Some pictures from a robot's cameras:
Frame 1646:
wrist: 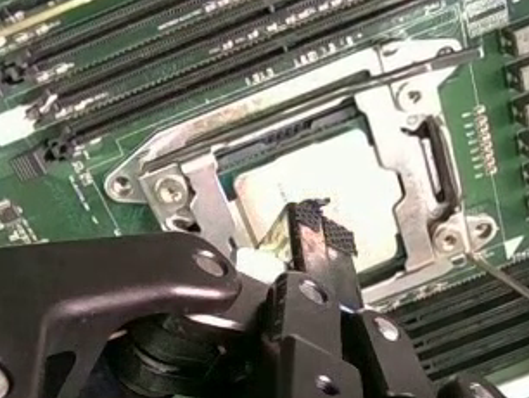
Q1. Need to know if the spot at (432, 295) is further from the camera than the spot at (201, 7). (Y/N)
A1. Y

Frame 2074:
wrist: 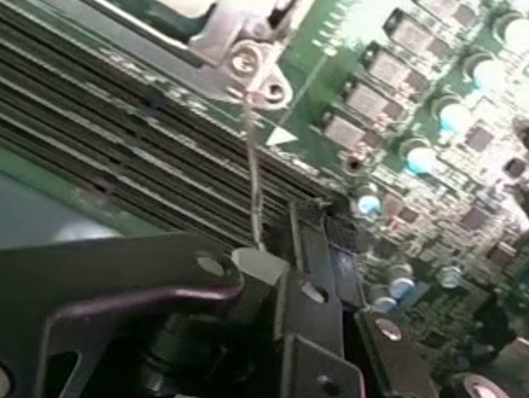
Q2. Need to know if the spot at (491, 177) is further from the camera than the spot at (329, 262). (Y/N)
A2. Y

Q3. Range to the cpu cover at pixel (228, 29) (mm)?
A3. 183 mm

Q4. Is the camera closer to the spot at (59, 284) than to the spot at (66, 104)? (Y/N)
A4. Y

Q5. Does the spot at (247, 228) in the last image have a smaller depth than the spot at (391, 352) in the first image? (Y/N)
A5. N

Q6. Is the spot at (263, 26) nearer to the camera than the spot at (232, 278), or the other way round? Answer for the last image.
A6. the spot at (232, 278)

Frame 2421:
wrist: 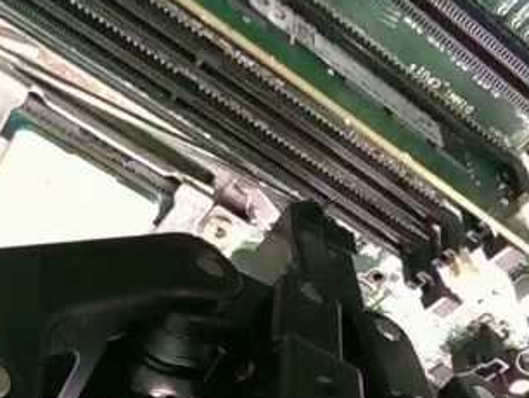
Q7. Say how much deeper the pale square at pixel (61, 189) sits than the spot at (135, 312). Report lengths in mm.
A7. 66 mm

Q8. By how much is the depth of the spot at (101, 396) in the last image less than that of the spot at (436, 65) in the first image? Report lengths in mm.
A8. 81 mm

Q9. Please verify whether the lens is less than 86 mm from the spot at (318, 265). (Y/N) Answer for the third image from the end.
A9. N

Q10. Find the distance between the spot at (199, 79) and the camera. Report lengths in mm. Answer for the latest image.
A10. 153 mm

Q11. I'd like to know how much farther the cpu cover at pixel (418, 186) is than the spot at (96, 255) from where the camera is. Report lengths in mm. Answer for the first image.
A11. 92 mm

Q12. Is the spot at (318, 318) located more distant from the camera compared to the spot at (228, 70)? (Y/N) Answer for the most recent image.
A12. N

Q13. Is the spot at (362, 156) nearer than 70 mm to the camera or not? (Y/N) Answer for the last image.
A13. N

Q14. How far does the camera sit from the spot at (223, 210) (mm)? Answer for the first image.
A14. 189 mm

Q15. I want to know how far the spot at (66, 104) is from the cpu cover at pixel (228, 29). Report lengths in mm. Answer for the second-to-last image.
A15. 51 mm

